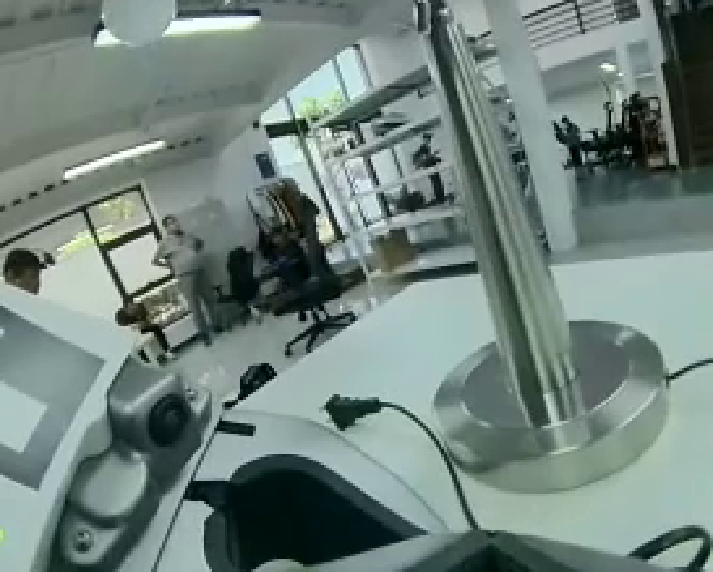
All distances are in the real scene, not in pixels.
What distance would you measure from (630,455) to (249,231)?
7694mm

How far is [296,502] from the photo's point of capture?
15.5 cm

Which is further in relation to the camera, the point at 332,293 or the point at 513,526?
the point at 332,293

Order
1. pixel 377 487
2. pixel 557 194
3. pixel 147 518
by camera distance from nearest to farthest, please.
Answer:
pixel 147 518
pixel 377 487
pixel 557 194

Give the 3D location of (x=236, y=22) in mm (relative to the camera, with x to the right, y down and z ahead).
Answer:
(-997, -1967, 2882)

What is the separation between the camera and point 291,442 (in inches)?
6.36

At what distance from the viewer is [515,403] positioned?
206mm

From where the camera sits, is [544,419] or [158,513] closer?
[158,513]

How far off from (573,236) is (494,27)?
196.4 centimetres

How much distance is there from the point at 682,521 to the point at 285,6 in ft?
14.35

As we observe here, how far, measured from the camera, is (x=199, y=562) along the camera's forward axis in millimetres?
112

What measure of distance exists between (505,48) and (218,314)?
532.7 cm

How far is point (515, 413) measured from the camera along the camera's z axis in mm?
199

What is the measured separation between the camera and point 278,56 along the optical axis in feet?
15.03

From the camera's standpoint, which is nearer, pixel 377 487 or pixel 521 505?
pixel 377 487

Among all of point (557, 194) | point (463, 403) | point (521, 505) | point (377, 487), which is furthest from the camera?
point (557, 194)

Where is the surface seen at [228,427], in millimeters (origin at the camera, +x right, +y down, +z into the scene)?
(-55, 56, 164)

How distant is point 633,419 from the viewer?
150 mm

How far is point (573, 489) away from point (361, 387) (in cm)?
25.7

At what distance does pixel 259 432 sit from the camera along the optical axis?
16.4cm

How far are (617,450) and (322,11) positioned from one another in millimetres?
4563

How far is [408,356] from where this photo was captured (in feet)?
1.39

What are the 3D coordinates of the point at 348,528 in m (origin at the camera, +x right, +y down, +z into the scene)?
(-0.008, 0.097, 0.147)
